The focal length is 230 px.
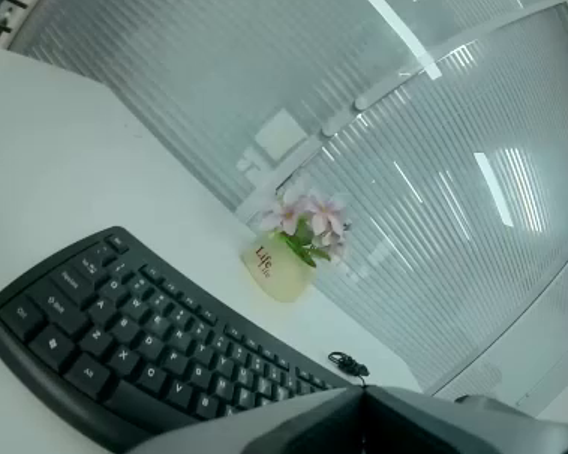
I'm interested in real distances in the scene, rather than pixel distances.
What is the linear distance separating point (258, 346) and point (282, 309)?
162 mm

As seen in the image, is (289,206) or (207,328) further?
(289,206)

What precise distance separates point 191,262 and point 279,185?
322 mm

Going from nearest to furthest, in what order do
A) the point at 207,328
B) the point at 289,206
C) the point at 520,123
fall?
the point at 207,328 → the point at 289,206 → the point at 520,123

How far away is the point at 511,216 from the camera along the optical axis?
1.696 ft

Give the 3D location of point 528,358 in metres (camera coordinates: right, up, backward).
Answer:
(1.338, -0.707, -0.627)

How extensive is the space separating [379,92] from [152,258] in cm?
55.4

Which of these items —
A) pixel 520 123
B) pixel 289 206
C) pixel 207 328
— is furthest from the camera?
pixel 520 123

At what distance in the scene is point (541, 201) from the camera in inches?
19.40

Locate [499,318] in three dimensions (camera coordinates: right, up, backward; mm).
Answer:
(880, -355, -597)

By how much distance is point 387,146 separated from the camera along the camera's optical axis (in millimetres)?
521

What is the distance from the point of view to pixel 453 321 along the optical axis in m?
0.61

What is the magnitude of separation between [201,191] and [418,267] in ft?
2.00

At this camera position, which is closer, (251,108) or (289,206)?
(289,206)

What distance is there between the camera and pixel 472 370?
25.45 inches

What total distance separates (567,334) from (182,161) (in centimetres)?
217.1

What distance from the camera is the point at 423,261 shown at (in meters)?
0.57

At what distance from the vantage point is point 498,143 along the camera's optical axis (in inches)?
18.81

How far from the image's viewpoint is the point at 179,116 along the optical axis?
0.52m

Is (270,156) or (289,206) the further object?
(270,156)

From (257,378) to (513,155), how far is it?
2.869 feet

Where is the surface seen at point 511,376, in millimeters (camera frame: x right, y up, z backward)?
(1255, -831, -656)

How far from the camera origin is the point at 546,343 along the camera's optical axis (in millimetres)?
607
